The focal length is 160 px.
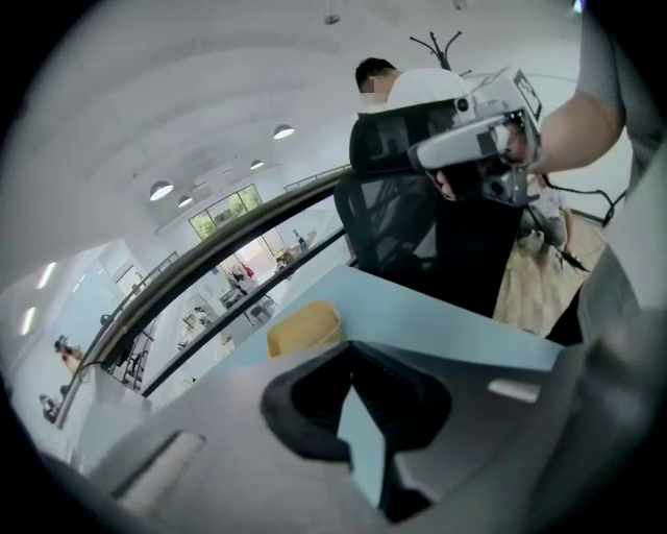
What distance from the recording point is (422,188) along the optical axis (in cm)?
33.0

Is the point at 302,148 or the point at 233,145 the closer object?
the point at 233,145

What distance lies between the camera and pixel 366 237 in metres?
0.47

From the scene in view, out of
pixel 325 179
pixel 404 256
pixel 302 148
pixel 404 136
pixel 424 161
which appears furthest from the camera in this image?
pixel 302 148

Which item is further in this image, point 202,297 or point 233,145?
point 202,297

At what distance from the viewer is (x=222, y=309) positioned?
6.54 meters

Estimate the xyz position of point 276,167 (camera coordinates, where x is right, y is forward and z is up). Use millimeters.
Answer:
(-3246, 6648, 4691)

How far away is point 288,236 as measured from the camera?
7.97 m

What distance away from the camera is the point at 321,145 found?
4.51 metres

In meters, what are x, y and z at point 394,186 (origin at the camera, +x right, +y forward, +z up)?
(0.130, 0.364, 0.195)

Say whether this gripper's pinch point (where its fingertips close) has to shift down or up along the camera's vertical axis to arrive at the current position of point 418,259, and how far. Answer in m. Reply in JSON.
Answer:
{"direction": "up", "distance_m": 0.065}

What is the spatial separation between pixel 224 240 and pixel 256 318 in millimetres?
6164

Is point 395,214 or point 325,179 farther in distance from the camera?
point 325,179

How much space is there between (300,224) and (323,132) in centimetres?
459.5

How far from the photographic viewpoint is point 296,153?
5447mm

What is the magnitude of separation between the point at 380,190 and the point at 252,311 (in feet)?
21.41

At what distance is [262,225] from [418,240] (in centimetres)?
45.0

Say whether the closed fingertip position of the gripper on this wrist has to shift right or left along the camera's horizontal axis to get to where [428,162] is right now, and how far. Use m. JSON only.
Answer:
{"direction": "right", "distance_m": 0.066}

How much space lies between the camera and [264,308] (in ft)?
18.26

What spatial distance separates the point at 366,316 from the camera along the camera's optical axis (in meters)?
0.37

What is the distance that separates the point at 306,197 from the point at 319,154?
18.502ft

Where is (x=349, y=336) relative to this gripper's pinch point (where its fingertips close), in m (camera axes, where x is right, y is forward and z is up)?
(0.007, 0.227, -0.113)

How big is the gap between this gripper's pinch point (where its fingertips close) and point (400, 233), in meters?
0.36

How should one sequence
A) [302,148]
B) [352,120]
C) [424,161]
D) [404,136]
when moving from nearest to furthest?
[424,161], [404,136], [352,120], [302,148]

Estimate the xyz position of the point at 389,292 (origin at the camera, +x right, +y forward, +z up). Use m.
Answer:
(0.122, 0.403, -0.078)

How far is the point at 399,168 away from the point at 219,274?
828.2 cm

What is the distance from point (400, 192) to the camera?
0.36 meters
